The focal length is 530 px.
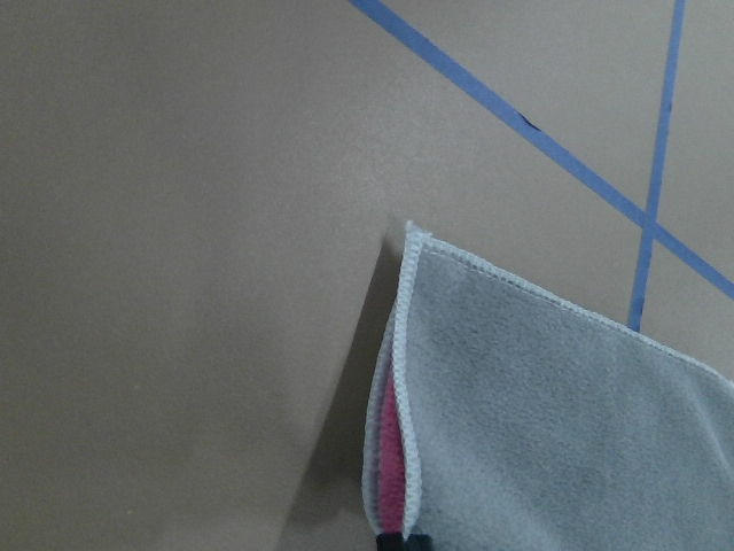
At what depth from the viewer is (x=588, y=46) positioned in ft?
0.939

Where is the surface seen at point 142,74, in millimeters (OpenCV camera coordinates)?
(-71, -64, 168)

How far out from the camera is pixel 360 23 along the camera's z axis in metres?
0.213

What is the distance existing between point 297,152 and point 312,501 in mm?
120

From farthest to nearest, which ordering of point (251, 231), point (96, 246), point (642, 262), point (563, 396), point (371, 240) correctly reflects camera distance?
point (642, 262)
point (563, 396)
point (371, 240)
point (251, 231)
point (96, 246)

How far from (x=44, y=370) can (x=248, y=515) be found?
0.074 m

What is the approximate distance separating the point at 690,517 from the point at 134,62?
319mm

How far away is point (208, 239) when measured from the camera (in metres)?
0.171

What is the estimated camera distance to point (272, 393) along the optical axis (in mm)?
175

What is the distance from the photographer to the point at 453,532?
18.2 centimetres

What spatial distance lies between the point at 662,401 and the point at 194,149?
24.7cm

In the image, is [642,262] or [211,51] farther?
[642,262]

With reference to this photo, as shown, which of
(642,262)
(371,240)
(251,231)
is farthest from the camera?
(642,262)

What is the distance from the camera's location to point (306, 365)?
7.18 inches

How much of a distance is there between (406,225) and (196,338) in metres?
0.090

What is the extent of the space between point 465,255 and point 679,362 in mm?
150

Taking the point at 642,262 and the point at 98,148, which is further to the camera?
the point at 642,262

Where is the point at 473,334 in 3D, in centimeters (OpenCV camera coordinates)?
(4.2, 2.2, 20.9)

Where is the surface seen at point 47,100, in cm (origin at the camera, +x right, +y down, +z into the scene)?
(-9.2, -5.1, 15.3)

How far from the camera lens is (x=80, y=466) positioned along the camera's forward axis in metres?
0.146

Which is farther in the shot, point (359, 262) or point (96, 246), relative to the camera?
point (359, 262)

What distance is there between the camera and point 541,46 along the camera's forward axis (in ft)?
0.874

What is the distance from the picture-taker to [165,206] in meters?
0.166
